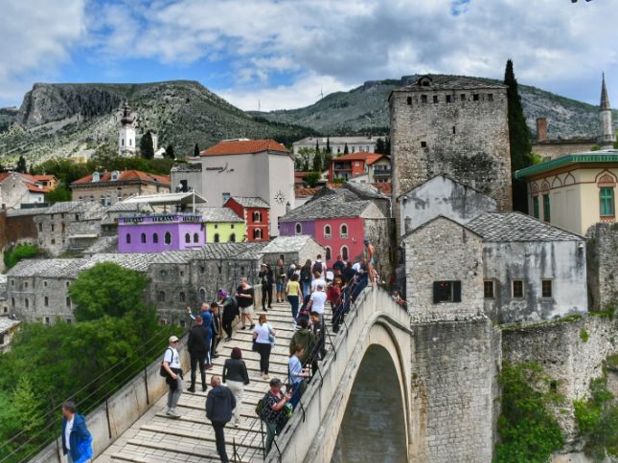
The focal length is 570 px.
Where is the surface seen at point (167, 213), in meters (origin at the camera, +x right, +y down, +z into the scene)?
(-10.76, -1.34, 42.84)

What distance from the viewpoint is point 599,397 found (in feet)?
70.3

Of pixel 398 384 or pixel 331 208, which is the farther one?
pixel 331 208

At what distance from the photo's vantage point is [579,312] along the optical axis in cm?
2111

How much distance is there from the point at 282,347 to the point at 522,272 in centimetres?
1200

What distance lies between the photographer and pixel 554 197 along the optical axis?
24.8m

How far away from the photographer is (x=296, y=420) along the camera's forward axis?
8474mm

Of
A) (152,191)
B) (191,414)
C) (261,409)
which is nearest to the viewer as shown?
(261,409)

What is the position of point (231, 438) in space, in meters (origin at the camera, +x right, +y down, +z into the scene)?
(-1.23, 3.29, 9.00)

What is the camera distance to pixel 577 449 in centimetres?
2084

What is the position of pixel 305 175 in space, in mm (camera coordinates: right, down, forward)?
(-550, -7877, 79886)

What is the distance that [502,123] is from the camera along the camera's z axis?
1144 inches

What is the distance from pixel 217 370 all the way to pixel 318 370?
7.80ft

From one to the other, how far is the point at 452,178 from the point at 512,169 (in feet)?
23.4

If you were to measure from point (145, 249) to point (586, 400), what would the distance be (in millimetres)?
31858

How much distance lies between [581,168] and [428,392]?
35.1ft

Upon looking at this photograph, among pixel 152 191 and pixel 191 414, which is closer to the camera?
pixel 191 414

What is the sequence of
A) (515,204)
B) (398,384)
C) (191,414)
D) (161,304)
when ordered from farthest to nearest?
1. (161,304)
2. (515,204)
3. (398,384)
4. (191,414)

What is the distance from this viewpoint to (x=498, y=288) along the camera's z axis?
21.0 meters

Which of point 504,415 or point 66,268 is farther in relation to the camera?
point 66,268

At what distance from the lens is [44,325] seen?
40.1 meters

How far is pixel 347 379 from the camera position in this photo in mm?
11554

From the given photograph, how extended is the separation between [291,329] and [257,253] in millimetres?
18812
